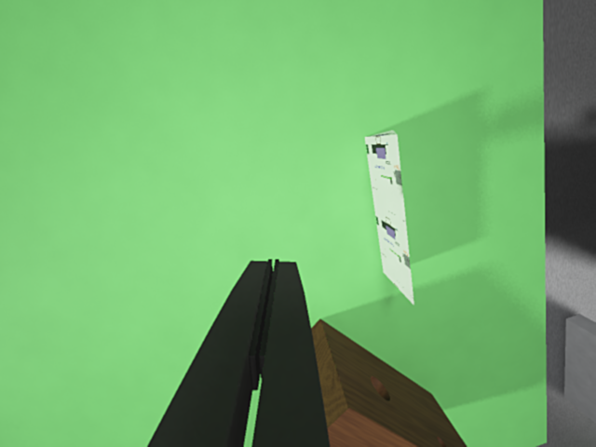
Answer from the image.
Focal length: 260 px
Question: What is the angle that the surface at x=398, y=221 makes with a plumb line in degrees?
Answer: approx. 0 deg

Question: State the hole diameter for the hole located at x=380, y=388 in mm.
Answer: approx. 19 mm

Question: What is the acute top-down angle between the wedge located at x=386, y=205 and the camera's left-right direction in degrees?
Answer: approx. 77 deg

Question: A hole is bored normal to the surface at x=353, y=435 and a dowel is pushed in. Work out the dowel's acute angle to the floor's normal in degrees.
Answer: approx. 0 deg

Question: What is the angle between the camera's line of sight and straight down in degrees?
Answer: approx. 18 deg

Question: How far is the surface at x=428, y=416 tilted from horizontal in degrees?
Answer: approx. 90 deg

